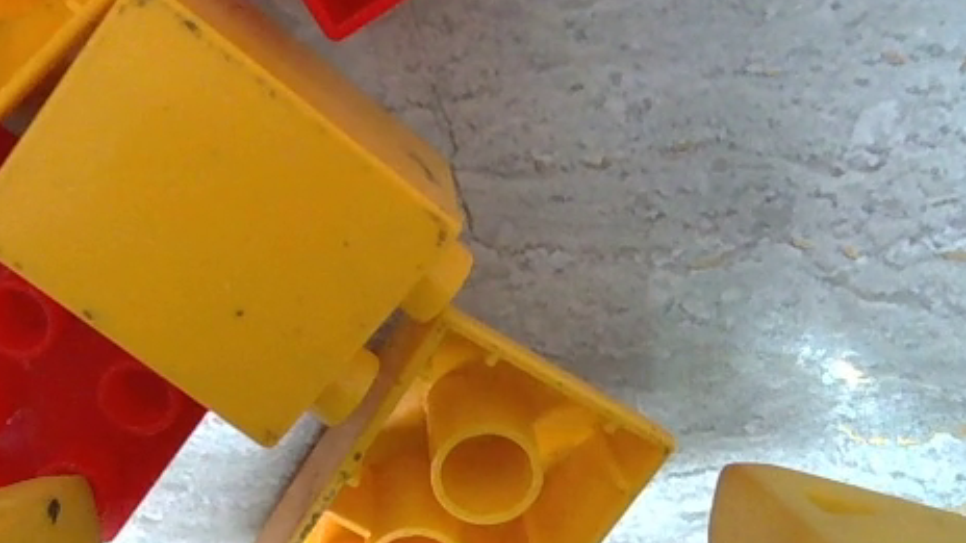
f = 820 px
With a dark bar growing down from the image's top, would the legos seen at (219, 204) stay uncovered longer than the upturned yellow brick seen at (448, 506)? No
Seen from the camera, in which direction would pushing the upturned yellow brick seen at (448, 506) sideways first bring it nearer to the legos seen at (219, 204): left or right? Left
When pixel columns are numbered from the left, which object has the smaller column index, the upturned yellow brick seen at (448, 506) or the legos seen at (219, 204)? The legos
